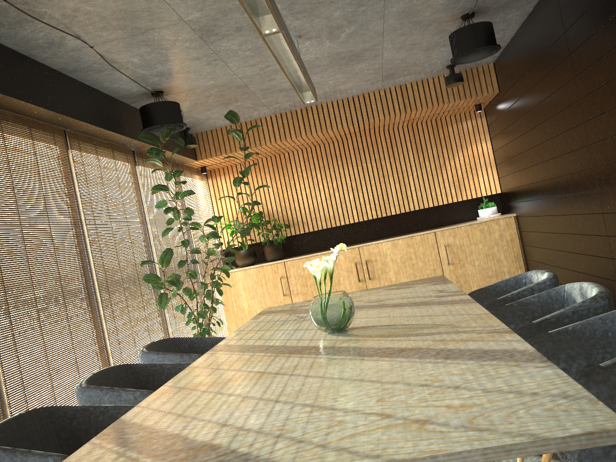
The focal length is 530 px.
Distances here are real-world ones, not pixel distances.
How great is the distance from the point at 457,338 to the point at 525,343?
1.22 feet

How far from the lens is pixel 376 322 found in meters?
3.44

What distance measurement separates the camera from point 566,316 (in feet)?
9.55

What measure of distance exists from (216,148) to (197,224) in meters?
1.31

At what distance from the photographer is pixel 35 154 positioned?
184 inches

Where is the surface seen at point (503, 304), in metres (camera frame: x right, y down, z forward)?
(1.39, 0.53, 3.81)

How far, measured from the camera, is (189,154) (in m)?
8.03

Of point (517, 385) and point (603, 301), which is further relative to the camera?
point (603, 301)

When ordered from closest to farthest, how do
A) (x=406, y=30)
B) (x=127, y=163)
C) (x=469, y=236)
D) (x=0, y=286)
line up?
1. (x=0, y=286)
2. (x=406, y=30)
3. (x=127, y=163)
4. (x=469, y=236)

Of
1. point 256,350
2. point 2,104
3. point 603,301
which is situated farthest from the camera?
point 2,104

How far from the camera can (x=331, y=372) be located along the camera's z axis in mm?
2428

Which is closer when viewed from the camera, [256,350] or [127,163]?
[256,350]

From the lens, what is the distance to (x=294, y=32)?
16.7 ft

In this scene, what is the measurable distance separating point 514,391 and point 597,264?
4.36 m

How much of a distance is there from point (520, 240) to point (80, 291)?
6.31 meters

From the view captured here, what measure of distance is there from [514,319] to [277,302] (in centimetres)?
557

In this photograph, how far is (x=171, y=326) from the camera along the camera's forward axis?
675 centimetres

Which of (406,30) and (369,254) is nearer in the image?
(406,30)

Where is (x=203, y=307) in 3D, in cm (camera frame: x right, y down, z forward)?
(-145, 105, 737)

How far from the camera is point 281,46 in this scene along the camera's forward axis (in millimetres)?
3684

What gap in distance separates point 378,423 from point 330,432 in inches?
6.1

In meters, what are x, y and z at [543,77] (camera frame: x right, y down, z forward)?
(2.60, -1.69, 5.90)

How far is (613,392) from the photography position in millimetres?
2027
